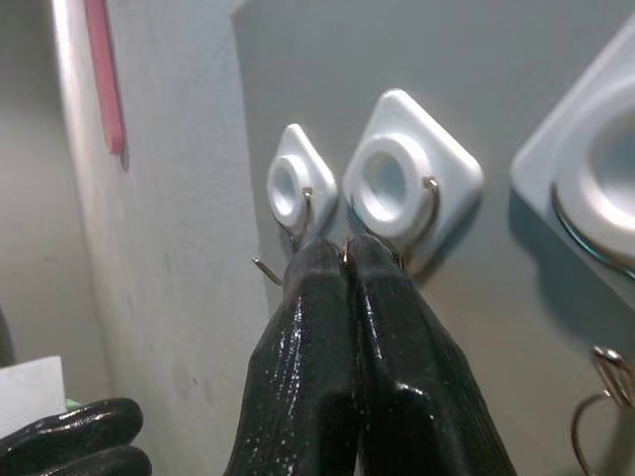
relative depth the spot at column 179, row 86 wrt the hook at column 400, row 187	0.183 metres
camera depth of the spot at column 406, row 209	0.111 metres
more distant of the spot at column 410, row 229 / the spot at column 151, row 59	the spot at column 151, row 59
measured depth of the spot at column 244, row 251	0.238 metres
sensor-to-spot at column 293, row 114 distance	0.166 metres
